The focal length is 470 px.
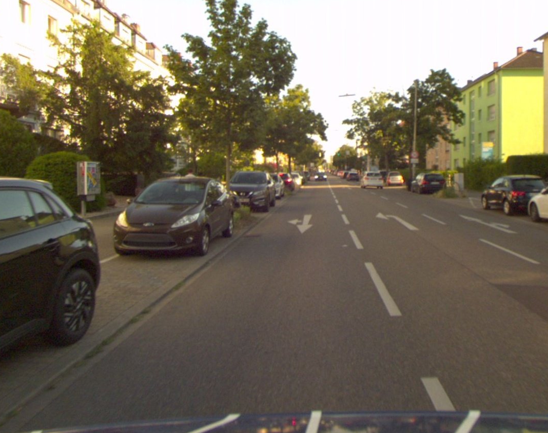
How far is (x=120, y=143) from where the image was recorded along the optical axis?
2090 centimetres

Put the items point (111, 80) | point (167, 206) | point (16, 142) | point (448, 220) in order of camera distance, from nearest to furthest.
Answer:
point (167, 206)
point (448, 220)
point (16, 142)
point (111, 80)

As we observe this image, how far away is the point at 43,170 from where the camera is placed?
1598 centimetres

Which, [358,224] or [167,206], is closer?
[167,206]

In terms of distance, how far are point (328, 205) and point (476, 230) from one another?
9.87 meters

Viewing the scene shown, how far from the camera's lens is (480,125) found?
170 ft

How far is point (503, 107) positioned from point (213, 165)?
2956 centimetres

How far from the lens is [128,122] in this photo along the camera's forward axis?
22.7m

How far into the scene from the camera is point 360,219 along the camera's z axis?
16061mm

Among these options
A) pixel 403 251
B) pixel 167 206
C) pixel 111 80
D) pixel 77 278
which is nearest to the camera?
pixel 77 278

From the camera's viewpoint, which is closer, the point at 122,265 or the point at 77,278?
the point at 77,278

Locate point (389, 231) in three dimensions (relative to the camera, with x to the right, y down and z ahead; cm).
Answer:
(325, 40, 1266)

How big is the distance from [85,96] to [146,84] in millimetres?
2669

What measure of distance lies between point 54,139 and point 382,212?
15.6 m

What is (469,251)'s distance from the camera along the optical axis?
378 inches

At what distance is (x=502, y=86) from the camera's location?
44740 millimetres

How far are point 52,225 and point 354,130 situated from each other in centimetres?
5030

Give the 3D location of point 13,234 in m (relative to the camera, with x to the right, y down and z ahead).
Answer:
(-2.06, 0.12, 4.00)

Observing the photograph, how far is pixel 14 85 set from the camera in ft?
64.0

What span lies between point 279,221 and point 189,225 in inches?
299

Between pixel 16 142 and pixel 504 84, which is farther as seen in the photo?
pixel 504 84

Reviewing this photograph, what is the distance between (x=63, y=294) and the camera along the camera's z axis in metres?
4.41

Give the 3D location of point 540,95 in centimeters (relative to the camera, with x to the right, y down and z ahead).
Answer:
(2715, -1227, 4410)
